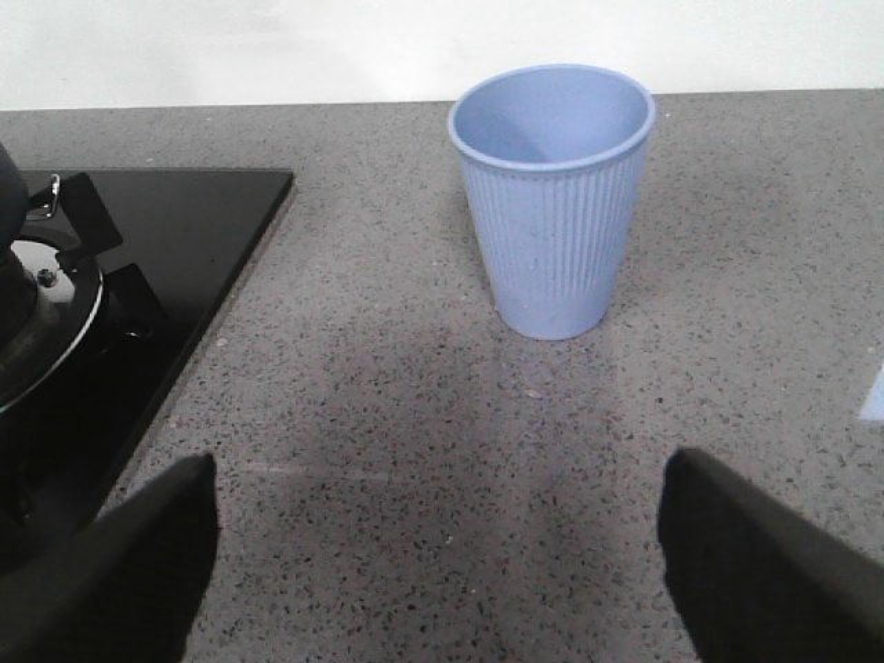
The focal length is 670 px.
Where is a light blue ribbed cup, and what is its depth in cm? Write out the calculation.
Pixel: (550, 137)
Opposite edges: (504, 321), (563, 65)
Apparent span = √((563 - 504)² + (321 - 65)²) = 263 px
Real span ≈ 12.0 cm
Distance = focal length × real span / apparent span = 670 × 12.0 / 263 = 30.6 cm
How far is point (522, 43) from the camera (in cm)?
47.5
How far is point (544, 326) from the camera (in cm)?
32.0
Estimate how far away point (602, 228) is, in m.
0.27
